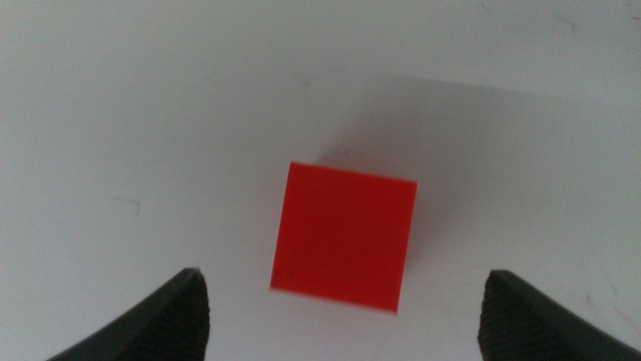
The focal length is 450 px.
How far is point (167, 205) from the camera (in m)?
0.23
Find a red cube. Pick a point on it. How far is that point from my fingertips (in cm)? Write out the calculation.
Where the fingertips would meet: pixel (341, 305), depth ≈ 11.9 cm
Red cube: pixel (344, 238), depth ≈ 16.9 cm
Forward = object depth - fingertip depth = 16.9 - 11.9 = 5.0 cm
Right of the fingertips ≈ 0.4 cm
Down from the fingertips ≈ -1.1 cm
Distance = √(forward² + right² + down²) = √(5.0² + 0.4² + (-1.1)²) = 5.1 cm
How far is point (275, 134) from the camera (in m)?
0.22
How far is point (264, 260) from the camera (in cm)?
22.2
